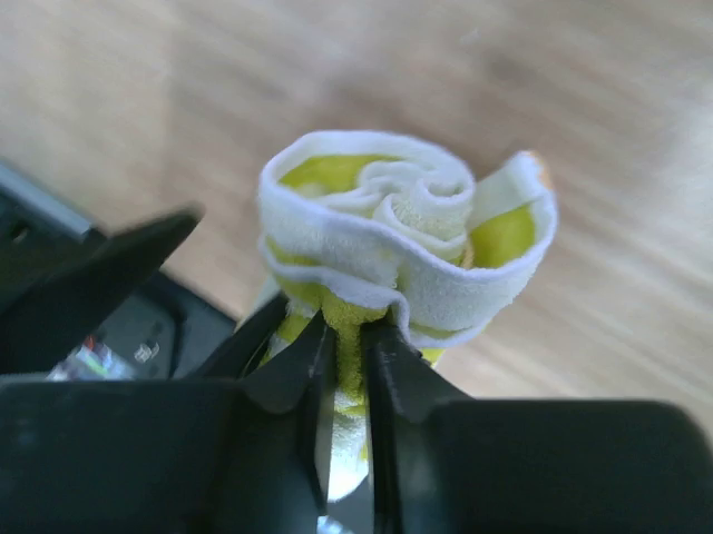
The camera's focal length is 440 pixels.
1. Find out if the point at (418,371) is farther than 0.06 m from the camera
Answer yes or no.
Yes
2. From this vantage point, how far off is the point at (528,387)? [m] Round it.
0.17 m
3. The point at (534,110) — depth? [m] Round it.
0.12 m
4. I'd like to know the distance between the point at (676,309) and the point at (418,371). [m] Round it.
0.09 m
